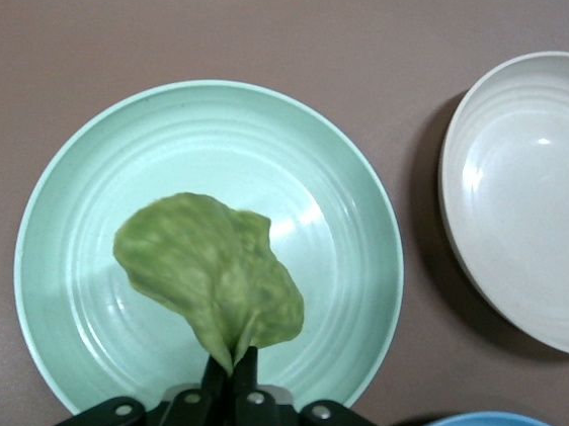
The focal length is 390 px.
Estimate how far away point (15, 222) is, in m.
0.210
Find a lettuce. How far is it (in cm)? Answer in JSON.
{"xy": [210, 279], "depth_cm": 13.4}
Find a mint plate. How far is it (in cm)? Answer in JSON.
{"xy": [336, 188], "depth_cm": 23.4}
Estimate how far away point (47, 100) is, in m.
0.218
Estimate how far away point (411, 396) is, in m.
0.229
